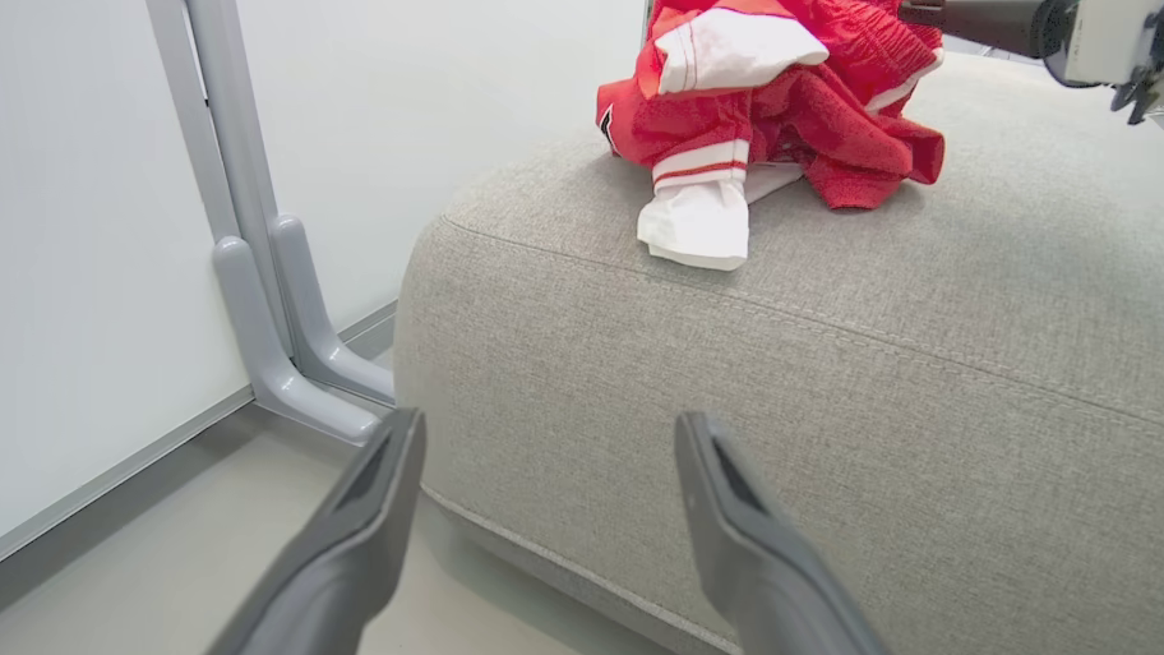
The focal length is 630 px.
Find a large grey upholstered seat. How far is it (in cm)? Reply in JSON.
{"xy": [1016, 363], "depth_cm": 27.3}
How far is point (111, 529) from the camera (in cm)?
59.9
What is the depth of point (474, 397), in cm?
41.2
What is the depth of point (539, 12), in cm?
93.4
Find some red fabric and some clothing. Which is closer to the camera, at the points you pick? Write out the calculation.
Red fabric: at (805, 120), depth ≈ 32.5 cm
Clothing: at (783, 60), depth ≈ 27.7 cm
Compare the depths: 27.7 < 32.5
Closer to the camera: clothing
